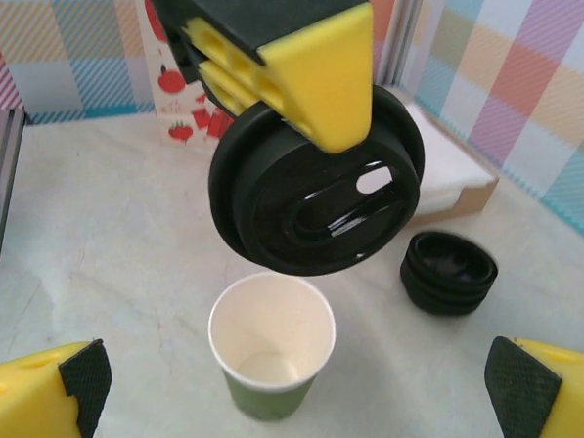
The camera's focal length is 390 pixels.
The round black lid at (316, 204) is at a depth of 14.4cm.
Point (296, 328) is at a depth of 31.0cm.
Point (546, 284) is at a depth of 45.4cm.
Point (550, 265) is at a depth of 47.7cm.
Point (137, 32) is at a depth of 62.8cm.
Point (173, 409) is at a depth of 32.2cm.
